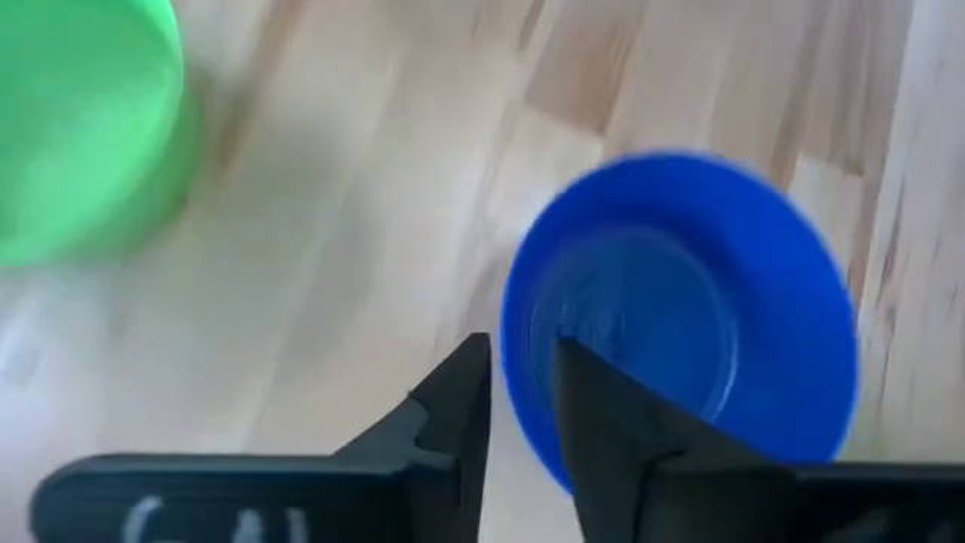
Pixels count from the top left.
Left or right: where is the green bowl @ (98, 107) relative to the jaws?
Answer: left
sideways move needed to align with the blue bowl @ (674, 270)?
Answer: right 5.0 cm
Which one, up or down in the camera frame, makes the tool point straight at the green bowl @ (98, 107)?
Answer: up
